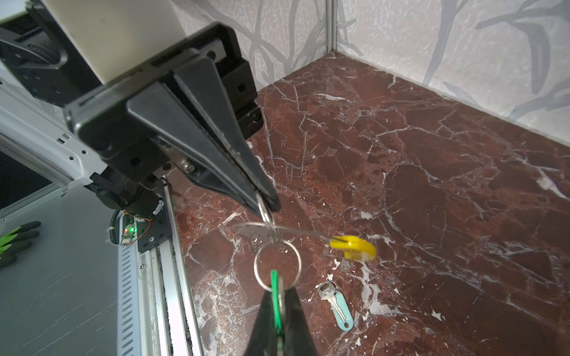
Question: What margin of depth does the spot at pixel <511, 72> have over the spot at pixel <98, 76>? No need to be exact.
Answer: 31 centimeters

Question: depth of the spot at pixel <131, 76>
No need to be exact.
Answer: 11 centimeters

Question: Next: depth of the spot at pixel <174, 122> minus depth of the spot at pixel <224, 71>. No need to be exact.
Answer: -4 centimeters

